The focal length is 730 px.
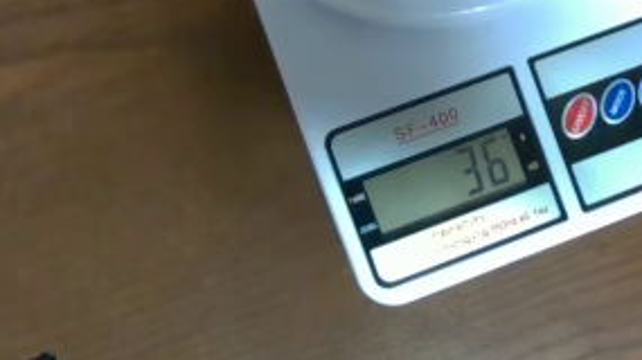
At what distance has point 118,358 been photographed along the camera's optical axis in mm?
265

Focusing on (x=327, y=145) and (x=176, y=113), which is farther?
(x=176, y=113)

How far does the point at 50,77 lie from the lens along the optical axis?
0.28 meters

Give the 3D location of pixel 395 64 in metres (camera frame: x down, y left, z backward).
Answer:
(-0.039, -0.026, -0.246)

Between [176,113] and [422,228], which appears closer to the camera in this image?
[422,228]

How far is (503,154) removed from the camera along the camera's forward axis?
0.24m

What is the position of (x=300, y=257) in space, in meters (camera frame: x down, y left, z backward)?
(0.027, 0.006, -0.263)

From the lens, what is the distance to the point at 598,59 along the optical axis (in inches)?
9.53

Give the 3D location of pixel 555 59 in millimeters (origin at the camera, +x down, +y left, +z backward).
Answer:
(-42, -81, -243)

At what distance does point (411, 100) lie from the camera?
0.24 meters

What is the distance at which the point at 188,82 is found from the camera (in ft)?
0.89

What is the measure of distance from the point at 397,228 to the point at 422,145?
0.096 ft

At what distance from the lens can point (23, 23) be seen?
0.28 m

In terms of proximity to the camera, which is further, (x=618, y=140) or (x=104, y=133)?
(x=104, y=133)

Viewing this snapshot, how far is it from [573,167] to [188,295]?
0.460 ft

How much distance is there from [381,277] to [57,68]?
138 millimetres

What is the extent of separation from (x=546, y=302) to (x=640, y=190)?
52 mm

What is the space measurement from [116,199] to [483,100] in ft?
0.43

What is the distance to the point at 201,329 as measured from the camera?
0.863 ft

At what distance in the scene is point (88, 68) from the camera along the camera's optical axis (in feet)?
0.91
